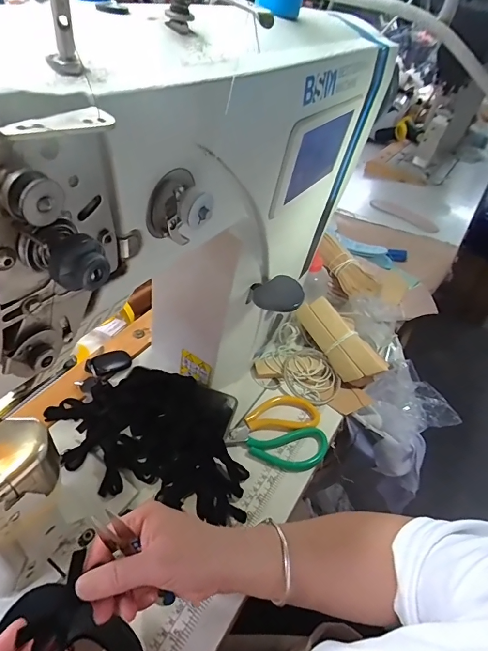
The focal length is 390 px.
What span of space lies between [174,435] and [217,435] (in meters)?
0.052

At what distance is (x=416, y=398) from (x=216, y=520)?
399 mm

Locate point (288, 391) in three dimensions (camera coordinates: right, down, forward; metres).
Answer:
(0.065, 0.096, 0.565)

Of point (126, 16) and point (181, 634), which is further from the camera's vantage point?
point (181, 634)

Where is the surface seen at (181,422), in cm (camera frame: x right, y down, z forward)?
(-7.5, 11.6, 46.5)

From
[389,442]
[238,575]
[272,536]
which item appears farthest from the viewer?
[389,442]

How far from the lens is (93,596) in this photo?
26.8 cm

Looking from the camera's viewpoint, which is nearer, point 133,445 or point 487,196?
point 133,445

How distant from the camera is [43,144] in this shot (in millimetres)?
139

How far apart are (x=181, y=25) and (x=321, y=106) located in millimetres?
126

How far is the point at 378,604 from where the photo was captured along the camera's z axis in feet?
1.109

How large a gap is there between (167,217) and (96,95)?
6.4 cm

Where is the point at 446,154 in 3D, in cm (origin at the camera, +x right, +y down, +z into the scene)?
(60.0, -50.8, 115.1)

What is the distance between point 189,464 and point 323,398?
21.1 centimetres

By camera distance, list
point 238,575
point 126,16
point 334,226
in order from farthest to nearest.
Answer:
point 334,226
point 238,575
point 126,16

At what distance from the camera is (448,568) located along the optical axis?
298mm

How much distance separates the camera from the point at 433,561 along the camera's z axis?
0.313 m

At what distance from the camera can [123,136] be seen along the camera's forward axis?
16.8 cm

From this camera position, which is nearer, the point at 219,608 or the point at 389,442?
the point at 219,608

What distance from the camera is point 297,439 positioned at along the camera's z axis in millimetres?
511

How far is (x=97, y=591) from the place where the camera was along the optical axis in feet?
0.881

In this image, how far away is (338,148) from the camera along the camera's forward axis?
0.382m

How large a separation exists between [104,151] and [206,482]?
38.2 centimetres
